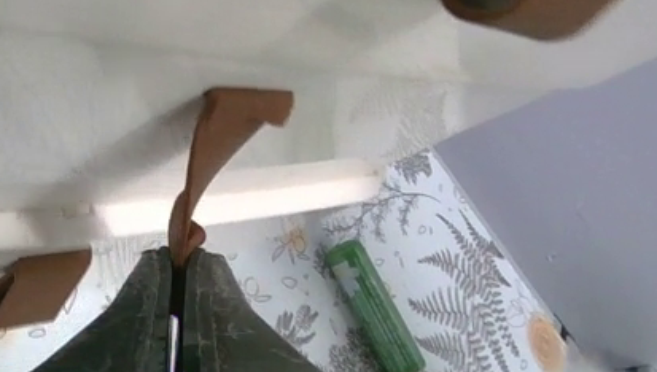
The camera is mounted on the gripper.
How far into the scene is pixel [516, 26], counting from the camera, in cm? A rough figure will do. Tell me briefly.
Close to 8 centimetres.
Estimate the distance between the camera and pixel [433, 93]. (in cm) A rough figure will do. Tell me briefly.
16 centimetres.
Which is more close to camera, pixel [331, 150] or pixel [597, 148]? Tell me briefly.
Should be pixel [331, 150].
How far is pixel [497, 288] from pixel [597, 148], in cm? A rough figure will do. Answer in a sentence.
I'd say 13 centimetres.
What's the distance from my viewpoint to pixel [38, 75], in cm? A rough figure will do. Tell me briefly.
Depth: 8 centimetres.
